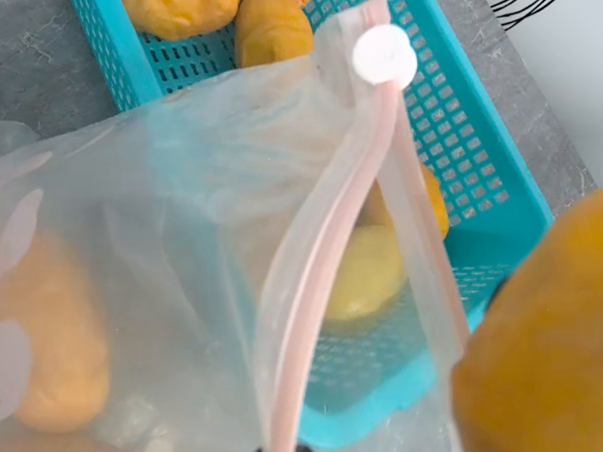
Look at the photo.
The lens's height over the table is 30.1cm.
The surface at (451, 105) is 8.4cm above the table.
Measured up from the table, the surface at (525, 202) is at 9.9cm.
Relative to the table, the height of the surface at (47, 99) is 0.0cm.
